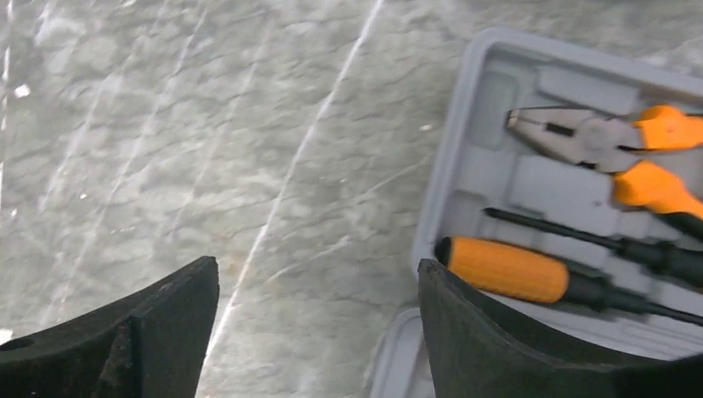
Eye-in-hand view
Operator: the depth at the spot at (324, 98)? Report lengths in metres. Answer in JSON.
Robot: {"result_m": 0.216}
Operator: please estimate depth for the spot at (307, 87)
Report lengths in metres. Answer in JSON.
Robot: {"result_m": 0.215}
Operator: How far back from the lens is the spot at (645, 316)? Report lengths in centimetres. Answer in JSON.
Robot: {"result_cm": 20.2}
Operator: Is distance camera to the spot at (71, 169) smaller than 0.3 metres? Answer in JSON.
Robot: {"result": true}
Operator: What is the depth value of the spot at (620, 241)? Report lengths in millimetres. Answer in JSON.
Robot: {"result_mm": 202}
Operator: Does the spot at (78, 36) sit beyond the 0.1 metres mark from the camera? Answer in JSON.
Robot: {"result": true}
